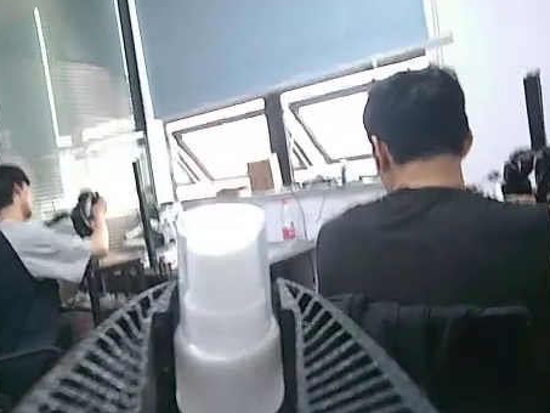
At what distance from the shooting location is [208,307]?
0.375ft

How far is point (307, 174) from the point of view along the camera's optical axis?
291.4cm

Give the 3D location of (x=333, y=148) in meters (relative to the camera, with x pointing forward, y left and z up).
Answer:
(2.800, -0.299, 0.296)

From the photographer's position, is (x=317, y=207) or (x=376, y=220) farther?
(x=317, y=207)

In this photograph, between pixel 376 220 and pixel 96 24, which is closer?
pixel 376 220

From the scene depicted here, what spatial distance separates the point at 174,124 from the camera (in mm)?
3439

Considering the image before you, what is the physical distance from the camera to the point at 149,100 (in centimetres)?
356.8

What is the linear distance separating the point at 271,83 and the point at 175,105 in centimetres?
74.3

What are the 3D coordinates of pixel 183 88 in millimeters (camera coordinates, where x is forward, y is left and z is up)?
(3292, 549, 714)

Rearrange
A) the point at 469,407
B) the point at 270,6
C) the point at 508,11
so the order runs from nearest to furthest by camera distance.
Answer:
the point at 469,407 < the point at 508,11 < the point at 270,6

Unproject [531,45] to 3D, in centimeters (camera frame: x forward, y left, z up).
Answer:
(212.1, -99.1, 62.2)

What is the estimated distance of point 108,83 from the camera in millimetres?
3545

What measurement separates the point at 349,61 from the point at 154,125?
148.8 cm

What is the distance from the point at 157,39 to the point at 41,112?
81.7cm

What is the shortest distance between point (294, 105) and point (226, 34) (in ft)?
1.879

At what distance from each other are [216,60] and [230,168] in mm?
628

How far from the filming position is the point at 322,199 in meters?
2.647

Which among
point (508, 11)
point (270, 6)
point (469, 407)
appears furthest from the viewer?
point (270, 6)

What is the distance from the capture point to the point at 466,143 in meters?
0.868

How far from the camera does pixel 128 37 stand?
3608 millimetres

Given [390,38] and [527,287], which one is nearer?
[527,287]

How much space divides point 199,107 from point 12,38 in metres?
1.141

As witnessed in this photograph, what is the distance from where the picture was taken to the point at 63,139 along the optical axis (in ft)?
10.948
